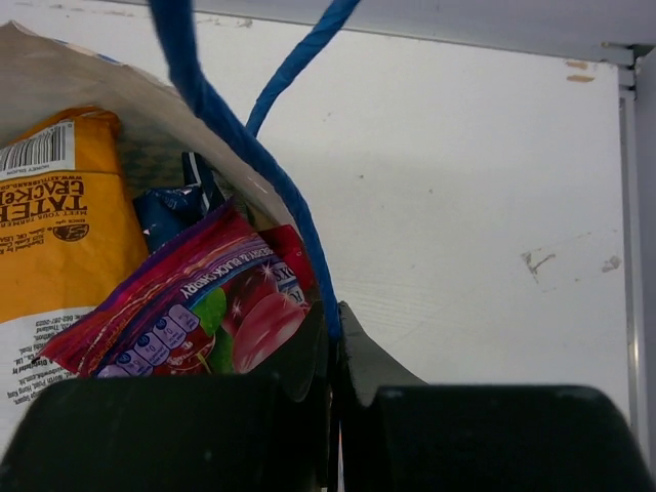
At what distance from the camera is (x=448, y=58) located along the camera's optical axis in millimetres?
474

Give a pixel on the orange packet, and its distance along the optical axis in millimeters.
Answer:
(62,226), 183 millimeters

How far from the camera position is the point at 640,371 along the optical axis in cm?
40.3

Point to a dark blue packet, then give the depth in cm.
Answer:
(164, 209), 20.0 cm

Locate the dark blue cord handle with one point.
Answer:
(220, 113)

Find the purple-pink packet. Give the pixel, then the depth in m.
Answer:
(196, 308), 0.162 m

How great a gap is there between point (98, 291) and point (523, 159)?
43.0 cm

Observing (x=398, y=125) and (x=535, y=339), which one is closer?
(x=535, y=339)

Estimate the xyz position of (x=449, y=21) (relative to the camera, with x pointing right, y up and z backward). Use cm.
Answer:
(13.9, 28.5, -49.1)

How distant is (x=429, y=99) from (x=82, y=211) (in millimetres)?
387

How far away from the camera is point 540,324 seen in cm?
40.3

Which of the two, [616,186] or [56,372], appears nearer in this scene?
[56,372]

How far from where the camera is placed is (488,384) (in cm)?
3.3

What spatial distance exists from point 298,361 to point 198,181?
0.476ft

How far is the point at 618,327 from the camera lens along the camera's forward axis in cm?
40.4

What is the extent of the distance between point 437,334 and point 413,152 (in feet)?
0.649

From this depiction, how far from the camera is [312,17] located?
19.21 inches

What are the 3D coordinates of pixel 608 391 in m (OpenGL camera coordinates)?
(0.266, -0.135, -0.389)

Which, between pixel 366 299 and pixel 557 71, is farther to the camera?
pixel 557 71

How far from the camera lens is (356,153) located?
44.3 centimetres

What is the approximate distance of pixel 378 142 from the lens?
0.447 m
